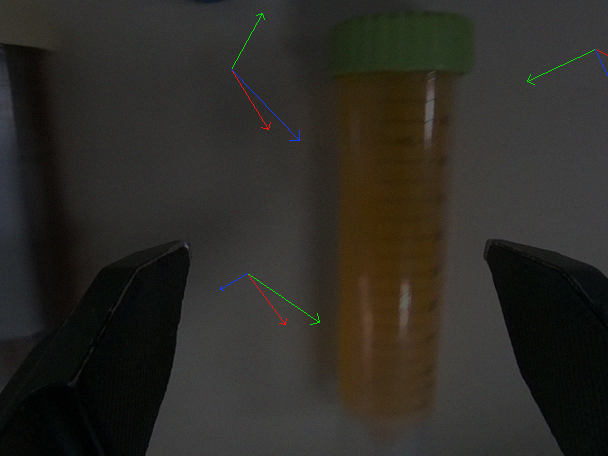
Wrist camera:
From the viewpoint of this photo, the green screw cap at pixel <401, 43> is 10.4 centimetres away.
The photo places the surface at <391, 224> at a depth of 12.0 centimetres.
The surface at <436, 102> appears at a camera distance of 11.3 centimetres.
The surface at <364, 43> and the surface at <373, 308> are 7.4 centimetres apart.
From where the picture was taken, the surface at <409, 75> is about 10.8 centimetres away.
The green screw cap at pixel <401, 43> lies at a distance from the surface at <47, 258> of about 10.9 centimetres.
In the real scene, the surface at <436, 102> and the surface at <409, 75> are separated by 1.1 centimetres, point to point.
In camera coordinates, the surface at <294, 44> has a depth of 12.1 centimetres.
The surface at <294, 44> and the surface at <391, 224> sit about 5.8 centimetres from each other.
